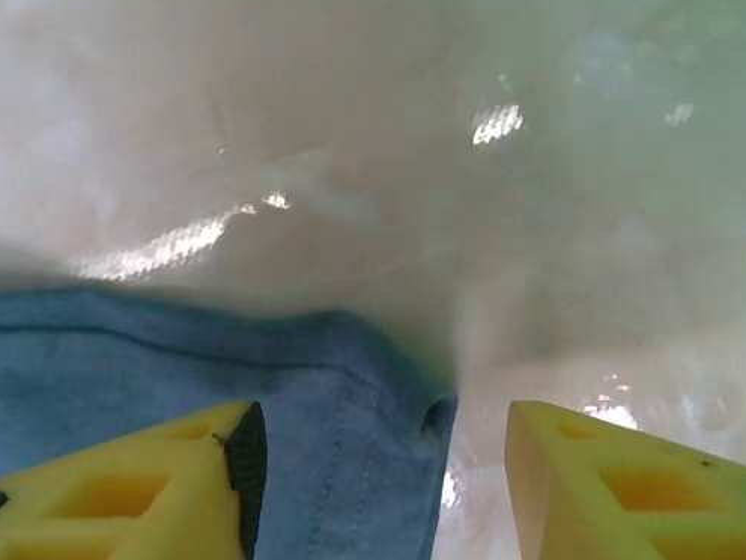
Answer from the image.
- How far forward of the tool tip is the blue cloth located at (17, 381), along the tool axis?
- Roughly 14 mm
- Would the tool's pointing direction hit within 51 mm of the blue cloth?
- No
